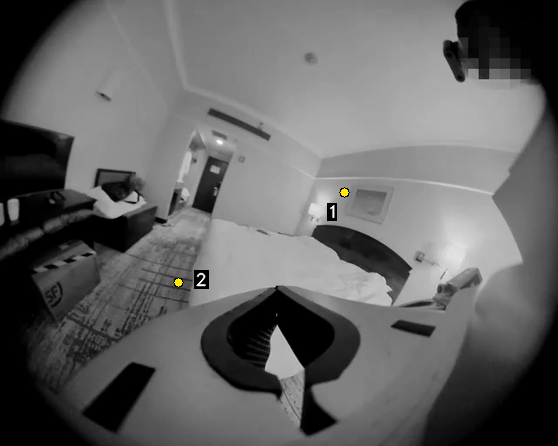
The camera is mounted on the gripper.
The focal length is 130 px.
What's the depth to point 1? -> 8 ft
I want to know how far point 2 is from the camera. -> 4 ft
